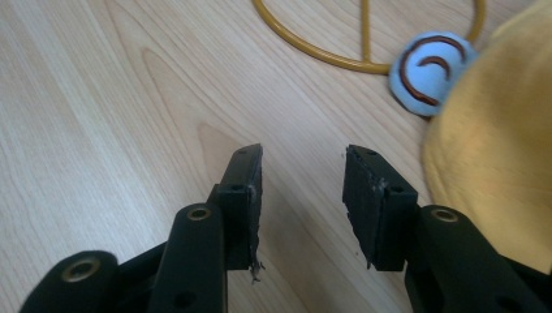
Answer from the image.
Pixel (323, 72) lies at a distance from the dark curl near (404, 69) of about 42 millimeters.
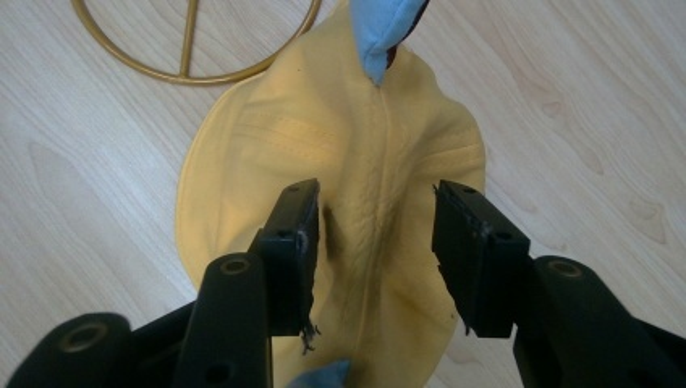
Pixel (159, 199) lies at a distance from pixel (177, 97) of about 65 millimeters.
